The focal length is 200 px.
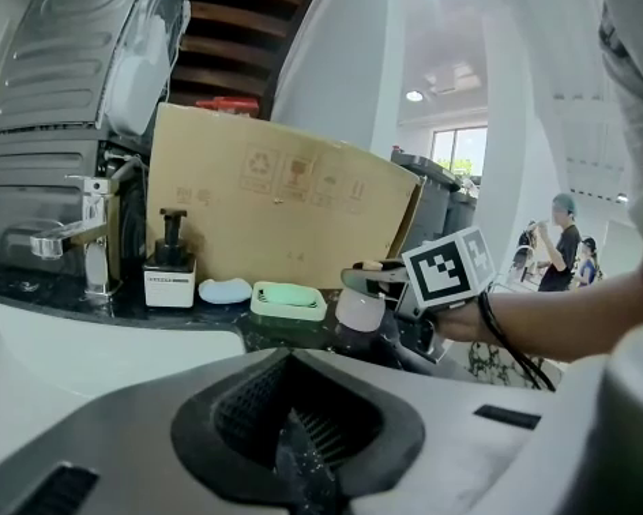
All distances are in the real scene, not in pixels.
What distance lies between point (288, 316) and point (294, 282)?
4.15 inches

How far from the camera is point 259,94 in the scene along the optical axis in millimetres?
1484

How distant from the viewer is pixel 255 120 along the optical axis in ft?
0.827

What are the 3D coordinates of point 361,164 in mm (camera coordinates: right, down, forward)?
(75, -165, 349)

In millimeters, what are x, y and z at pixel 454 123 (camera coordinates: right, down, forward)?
(2675, -2557, 3321)

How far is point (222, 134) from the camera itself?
0.798ft

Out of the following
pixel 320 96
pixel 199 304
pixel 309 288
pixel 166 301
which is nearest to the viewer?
pixel 166 301

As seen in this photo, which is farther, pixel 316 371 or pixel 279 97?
pixel 279 97

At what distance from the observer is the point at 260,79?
1421mm

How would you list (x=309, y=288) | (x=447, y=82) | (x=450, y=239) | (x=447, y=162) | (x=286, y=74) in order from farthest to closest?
1. (x=447, y=162)
2. (x=447, y=82)
3. (x=286, y=74)
4. (x=309, y=288)
5. (x=450, y=239)

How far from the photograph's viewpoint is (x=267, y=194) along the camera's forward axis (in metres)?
0.308

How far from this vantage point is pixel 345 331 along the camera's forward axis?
0.315 metres

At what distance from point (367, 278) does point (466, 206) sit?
141.1cm

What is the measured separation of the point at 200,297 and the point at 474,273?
13.96 inches

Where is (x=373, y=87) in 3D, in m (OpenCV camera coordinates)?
(0.202, -0.587, 0.597)

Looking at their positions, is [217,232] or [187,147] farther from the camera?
[217,232]

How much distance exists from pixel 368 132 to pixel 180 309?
72.3 cm

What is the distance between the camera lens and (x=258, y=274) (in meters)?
0.365

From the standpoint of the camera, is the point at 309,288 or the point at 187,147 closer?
the point at 187,147

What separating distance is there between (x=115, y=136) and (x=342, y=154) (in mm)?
650

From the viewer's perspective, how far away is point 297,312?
1.029ft

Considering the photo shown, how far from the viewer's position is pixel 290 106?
1349mm

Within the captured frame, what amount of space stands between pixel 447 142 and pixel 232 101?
479.7 cm
